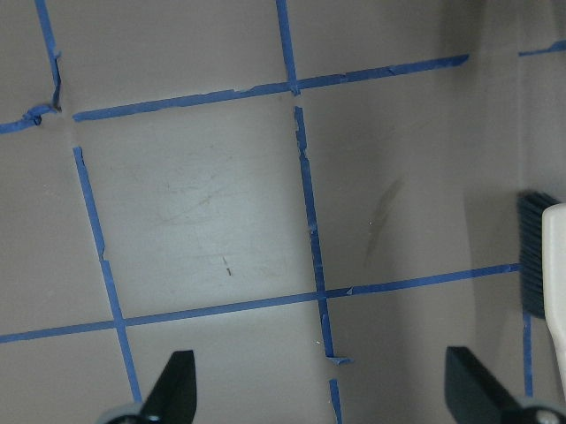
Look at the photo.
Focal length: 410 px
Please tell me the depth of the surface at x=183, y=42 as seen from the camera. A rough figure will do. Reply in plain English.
Approximately 42 cm.
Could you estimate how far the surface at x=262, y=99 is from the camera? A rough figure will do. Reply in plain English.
The depth is 43 cm.
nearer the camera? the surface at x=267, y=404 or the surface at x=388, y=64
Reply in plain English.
It's the surface at x=388, y=64.
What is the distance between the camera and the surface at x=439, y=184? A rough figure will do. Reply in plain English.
It's roughly 45 cm from the lens.
